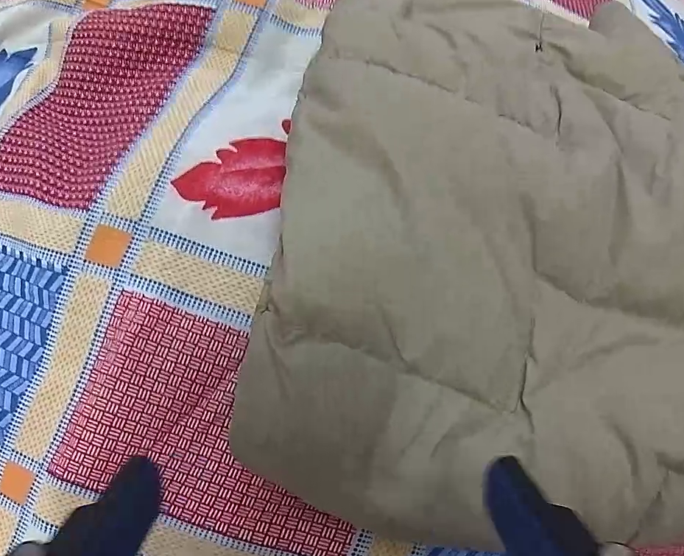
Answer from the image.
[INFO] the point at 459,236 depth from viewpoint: 16 centimeters
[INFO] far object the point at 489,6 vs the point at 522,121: the point at 489,6
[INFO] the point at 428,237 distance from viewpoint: 16 centimeters
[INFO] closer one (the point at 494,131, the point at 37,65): the point at 494,131
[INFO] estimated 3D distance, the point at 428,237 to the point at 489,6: 15 centimeters
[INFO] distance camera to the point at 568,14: 30 centimeters
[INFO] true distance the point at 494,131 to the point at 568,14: 25 centimeters
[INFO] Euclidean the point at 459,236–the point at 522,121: 6 centimeters
